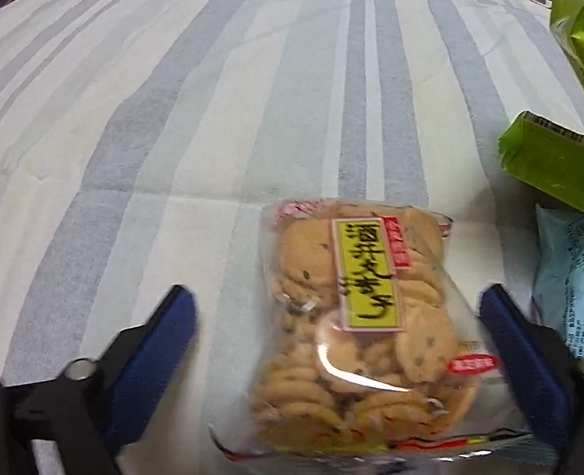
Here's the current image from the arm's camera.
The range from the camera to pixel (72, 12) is 29 centimeters.
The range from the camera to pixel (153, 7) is 28 centimeters.
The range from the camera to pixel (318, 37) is 23 centimeters.
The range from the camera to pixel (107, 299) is 13 centimeters.
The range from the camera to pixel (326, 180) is 16 centimeters.
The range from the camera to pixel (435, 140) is 18 centimeters.
